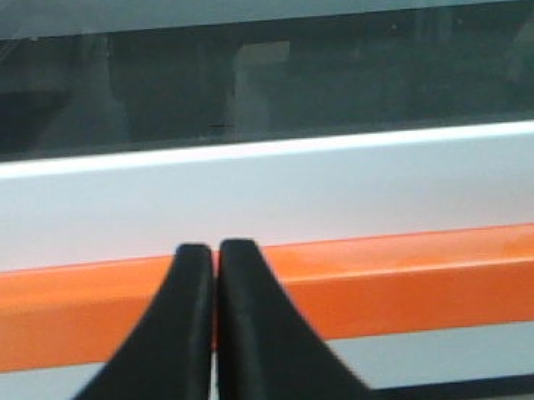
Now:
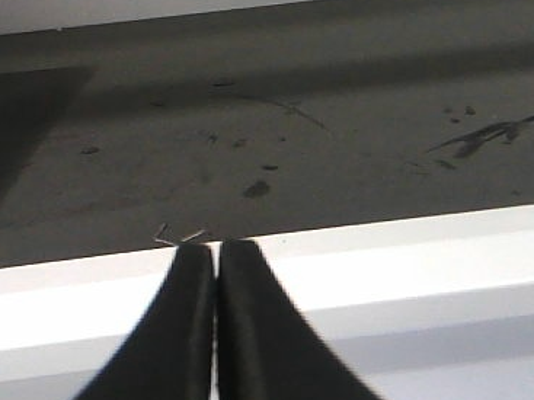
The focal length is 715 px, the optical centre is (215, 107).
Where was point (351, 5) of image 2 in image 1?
[369, 23]
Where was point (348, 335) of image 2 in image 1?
out of view
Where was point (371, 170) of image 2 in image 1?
hidden
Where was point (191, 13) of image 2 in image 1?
[185, 26]
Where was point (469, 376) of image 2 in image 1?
out of view
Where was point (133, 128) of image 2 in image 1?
hidden
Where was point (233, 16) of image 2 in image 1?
[233, 32]
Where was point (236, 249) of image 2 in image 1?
on the gripper
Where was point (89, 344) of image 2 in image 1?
out of view
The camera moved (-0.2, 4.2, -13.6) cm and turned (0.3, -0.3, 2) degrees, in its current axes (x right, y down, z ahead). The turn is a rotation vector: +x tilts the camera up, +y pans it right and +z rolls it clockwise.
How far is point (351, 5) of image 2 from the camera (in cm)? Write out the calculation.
Same point in image 1: (369, 23)
Lens distortion: small
Without the rotation = (369, 23) rotated by (-0.3, 0.3, -2) degrees = (370, 21)
Disparity in x = 370 − 351 = 19 px
Pixels from centre = 370 − 215 = 155 px
Depth = (focal length × move right − pixels from centre × move ahead) / disparity = (715 × (-0.2) − 155 × (-13.6)) / 19 = (-143 − (-2108)) / 19 = 1965 / 19 = 103.4 cm
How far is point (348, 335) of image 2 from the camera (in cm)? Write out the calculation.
Same point in image 1: out of view, so can't triangulate
Depth by eye ≈ 35.7 cm
